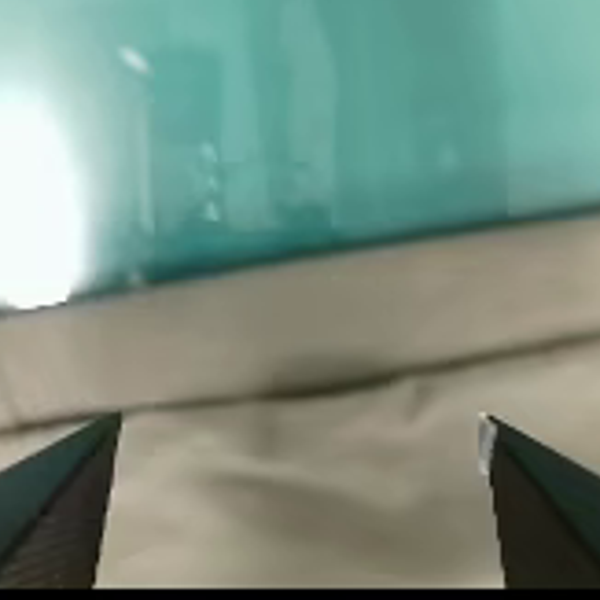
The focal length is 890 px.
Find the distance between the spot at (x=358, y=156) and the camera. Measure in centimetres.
26.2
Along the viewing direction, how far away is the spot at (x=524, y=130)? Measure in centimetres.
26.6
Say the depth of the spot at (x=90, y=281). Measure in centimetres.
26.2
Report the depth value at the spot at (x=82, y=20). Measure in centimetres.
24.5
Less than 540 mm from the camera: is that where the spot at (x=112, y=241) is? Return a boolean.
True
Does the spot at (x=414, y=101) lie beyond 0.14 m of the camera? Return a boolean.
True
